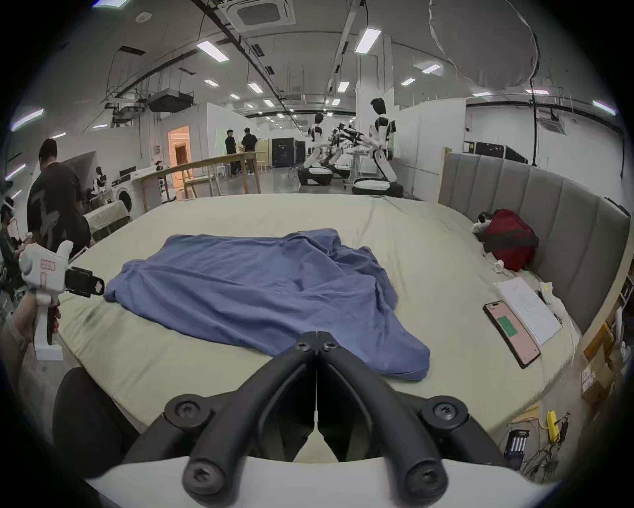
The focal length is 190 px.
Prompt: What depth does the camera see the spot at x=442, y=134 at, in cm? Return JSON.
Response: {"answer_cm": 191.9}

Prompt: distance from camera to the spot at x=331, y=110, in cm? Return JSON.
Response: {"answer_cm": 631.0}

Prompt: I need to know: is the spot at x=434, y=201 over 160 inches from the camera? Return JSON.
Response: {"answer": false}

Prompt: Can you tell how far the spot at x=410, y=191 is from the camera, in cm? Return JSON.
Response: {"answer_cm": 300.5}

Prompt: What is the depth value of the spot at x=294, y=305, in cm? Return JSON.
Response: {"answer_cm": 28.4}

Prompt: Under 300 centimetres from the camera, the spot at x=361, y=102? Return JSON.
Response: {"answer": false}

